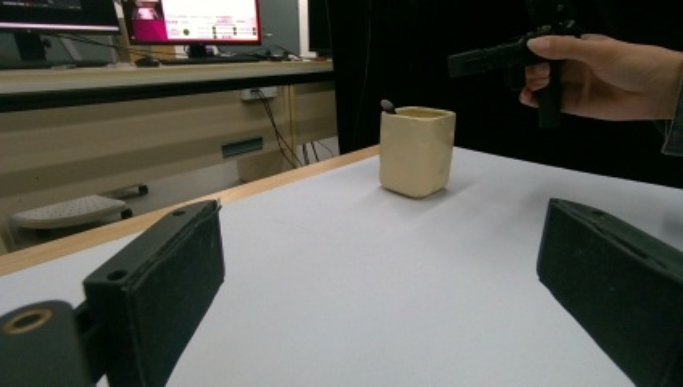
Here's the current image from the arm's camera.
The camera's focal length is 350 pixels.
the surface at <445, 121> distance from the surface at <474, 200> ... 0.11 meters
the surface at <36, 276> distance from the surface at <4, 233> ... 1.18 meters
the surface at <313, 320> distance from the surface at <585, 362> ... 0.19 meters
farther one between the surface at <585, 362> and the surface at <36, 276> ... the surface at <36, 276>
